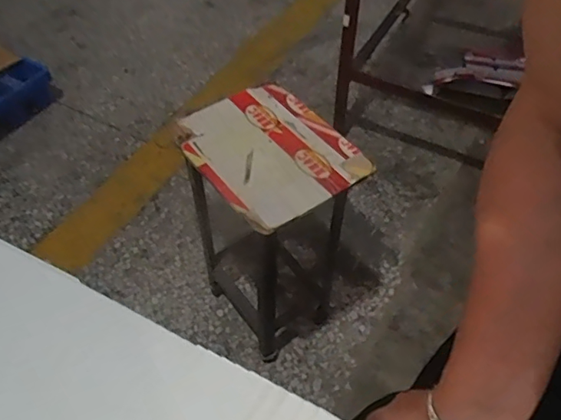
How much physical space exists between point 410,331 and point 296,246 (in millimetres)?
346

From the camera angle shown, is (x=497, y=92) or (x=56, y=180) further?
(x=497, y=92)

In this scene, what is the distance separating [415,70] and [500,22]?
35.3cm

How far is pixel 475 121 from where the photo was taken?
1.608 meters

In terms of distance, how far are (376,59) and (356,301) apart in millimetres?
944

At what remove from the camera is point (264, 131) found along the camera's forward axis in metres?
0.853

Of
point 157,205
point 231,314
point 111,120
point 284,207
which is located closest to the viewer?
point 284,207

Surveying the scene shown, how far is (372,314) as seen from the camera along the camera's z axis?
122.6 centimetres

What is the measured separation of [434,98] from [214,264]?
968mm

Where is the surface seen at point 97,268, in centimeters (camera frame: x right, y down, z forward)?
(-47.1, 15.1, 127.8)

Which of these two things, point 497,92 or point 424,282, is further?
point 497,92

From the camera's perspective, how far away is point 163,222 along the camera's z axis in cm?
138.5

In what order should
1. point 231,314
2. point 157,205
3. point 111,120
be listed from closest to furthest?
point 231,314 → point 157,205 → point 111,120

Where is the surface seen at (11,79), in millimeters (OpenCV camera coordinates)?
(-864, -421, 1596)

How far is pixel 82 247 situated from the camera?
1379 mm

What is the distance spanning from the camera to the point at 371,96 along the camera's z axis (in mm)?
1677

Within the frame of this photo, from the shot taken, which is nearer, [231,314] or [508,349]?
[508,349]

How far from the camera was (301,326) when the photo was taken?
3.940ft

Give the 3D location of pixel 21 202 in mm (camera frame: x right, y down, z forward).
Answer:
(-740, -21, 1415)

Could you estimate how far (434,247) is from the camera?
1337 millimetres

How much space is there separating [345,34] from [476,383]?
1.120 meters

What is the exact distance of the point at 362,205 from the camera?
56.32 inches

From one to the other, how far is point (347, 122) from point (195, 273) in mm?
704
